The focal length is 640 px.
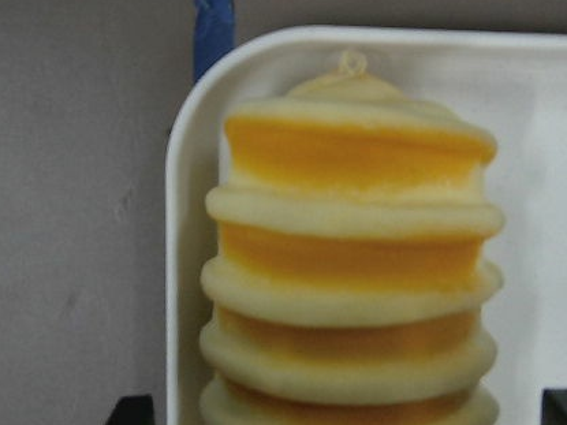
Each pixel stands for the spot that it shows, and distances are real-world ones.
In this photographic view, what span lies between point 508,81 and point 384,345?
7.1 cm

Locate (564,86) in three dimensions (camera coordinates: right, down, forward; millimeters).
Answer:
(68, -30, 151)

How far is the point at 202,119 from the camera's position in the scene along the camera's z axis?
0.149 m

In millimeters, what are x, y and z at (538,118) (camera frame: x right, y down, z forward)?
(62, -23, 153)

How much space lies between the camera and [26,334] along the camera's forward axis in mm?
173

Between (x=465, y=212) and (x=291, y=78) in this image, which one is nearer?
(x=465, y=212)

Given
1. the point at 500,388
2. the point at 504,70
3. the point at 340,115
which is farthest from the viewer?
the point at 500,388

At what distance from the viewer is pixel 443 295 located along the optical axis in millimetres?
127

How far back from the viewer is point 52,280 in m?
0.169

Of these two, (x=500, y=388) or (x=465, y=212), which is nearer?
(x=465, y=212)

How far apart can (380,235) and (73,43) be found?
0.089 meters

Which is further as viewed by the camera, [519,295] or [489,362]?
[519,295]

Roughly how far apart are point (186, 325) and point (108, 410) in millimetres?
38

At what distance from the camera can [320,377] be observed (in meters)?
0.127

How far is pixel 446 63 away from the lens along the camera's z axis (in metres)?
0.148

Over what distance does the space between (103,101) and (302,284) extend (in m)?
0.072

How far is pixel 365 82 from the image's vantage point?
13.5 cm

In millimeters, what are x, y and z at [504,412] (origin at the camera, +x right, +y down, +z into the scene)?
(59, 53, 172)

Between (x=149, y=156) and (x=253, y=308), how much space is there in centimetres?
5.4

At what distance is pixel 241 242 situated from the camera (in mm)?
131

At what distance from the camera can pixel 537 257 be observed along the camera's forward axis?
162mm

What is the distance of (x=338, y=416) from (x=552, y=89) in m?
0.092

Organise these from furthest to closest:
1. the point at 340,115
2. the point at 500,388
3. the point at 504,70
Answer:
the point at 500,388 → the point at 504,70 → the point at 340,115
